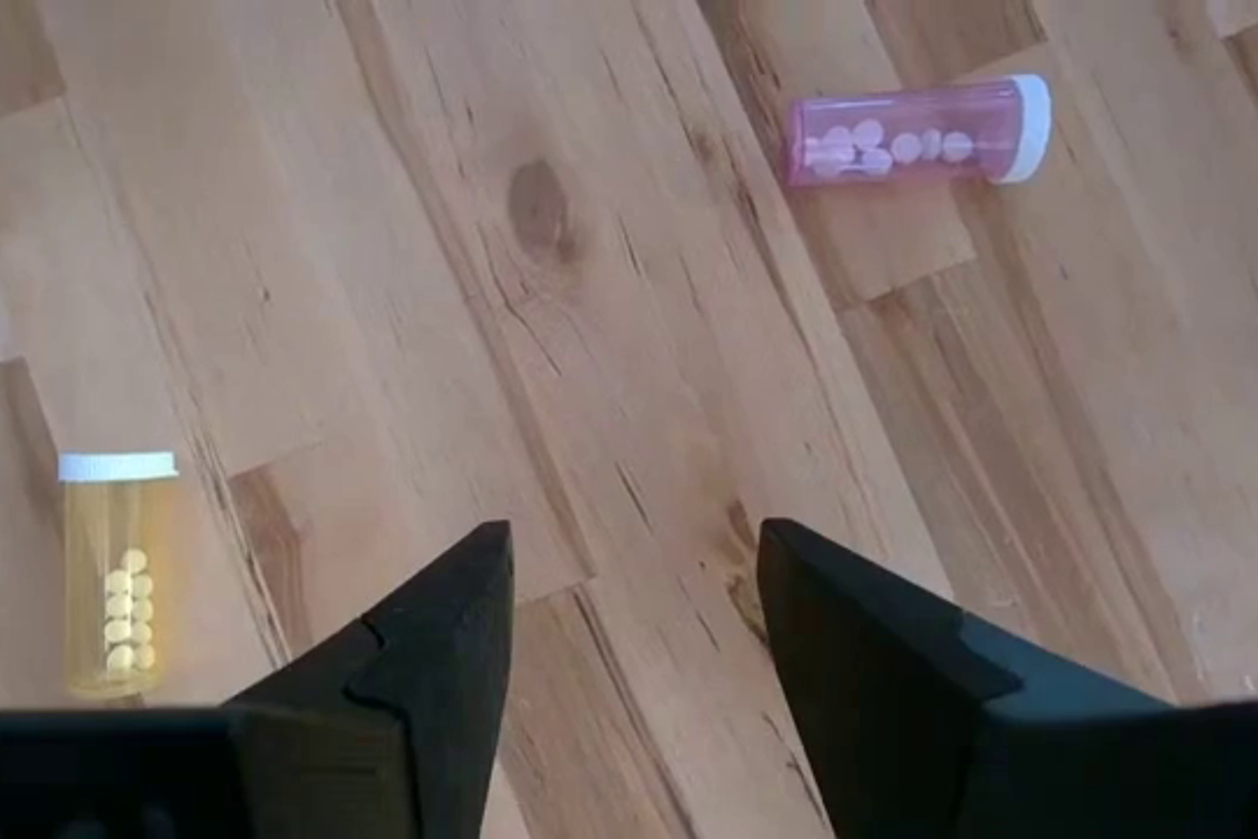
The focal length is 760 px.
**Is the pink bottle located at (946,131) over 0.5 inches across?**
yes

**With the yellow medicine bottle located at (119,485) as the reference, is the pink bottle located at (946,131) to its left or right in the image?**
right

**Take the yellow medicine bottle located at (119,485) as the reference point: in the frame, is the pink bottle located at (946,131) up or down from it?**
up

